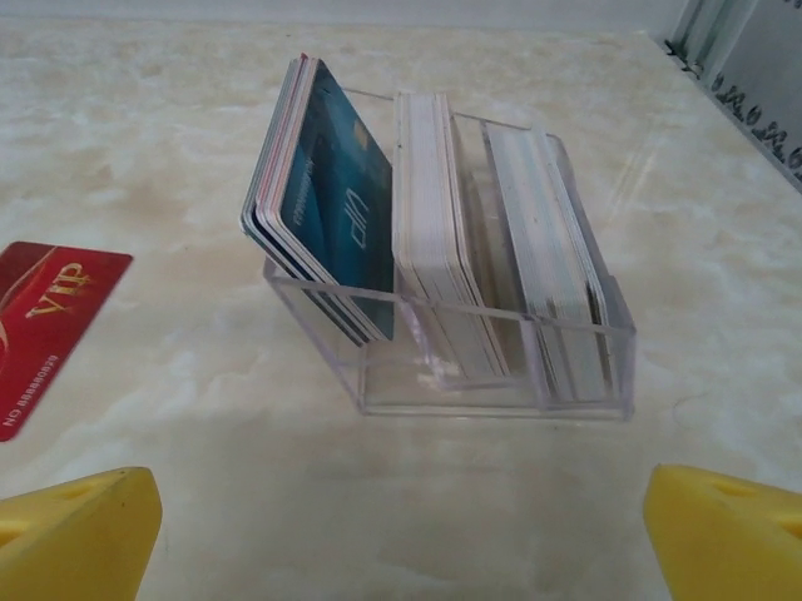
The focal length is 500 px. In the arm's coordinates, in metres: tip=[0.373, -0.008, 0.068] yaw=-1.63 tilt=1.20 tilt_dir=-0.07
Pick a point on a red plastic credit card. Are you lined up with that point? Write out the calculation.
Red plastic credit card: at (54, 287)
Going straight down, the gripper lands at: (396, 574)
Offset right in the picture ≈ -0.136 m
Offset up in the picture ≈ 0.102 m
Picture right, in the arm's axes = (cos(yaw), sin(yaw)) = (cos(-1.63), sin(-1.63)) = (-0.059, -0.998)
Picture up, in the arm's axes = (-sin(yaw), cos(yaw)) = (0.998, -0.059)
Move = offset right × picture right + offset up × picture up = -0.136 × (-0.059, -0.998) + 0.102 × (0.998, -0.059) = (0.110, 0.130) m
Goal = tip + move = (0.373, -0.008) + (0.110, 0.130) = (0.483, 0.122) m
Distance to move = √(0.110² + 0.130²) = 0.170 m
Lined up (within 0.02 m)? 0.170 ≥ 0.02, so no
